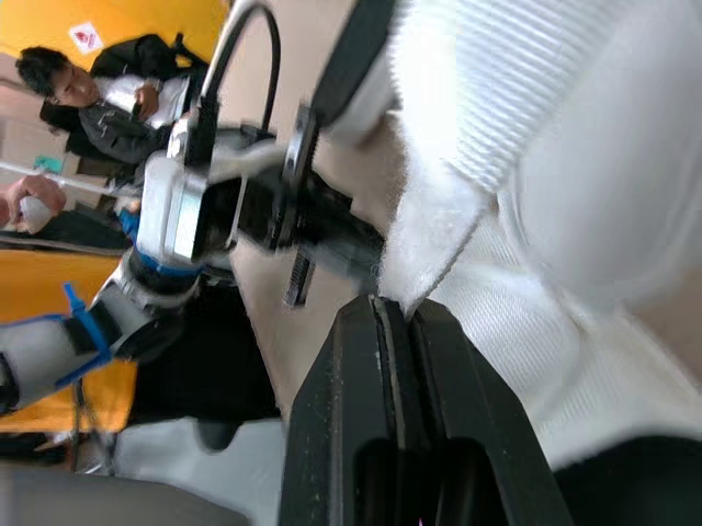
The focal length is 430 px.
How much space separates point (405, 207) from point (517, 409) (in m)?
0.039

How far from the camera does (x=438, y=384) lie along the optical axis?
63 mm

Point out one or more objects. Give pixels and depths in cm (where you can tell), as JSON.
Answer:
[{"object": "seated person", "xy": [104, 93]}, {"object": "arched strap", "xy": [439, 235], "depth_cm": 7.3}]

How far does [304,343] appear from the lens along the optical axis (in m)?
0.319

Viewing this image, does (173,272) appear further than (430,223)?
Yes

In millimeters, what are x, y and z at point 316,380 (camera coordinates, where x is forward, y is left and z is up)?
(66, 5, -18)

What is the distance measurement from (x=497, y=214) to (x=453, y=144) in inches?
5.24

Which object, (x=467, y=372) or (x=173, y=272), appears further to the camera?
(x=173, y=272)

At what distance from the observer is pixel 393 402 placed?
6.0cm

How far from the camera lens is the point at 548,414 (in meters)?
0.156

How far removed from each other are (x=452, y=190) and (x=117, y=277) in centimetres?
34.4

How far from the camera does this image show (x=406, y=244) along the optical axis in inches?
3.13

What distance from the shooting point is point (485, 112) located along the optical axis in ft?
0.216

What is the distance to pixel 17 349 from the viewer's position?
0.322 m

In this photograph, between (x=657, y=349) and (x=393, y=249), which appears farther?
(x=657, y=349)

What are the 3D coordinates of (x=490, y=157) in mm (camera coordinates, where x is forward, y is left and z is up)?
(68, -22, 17)

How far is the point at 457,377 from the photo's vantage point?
2.54 inches

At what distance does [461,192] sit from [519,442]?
38 millimetres
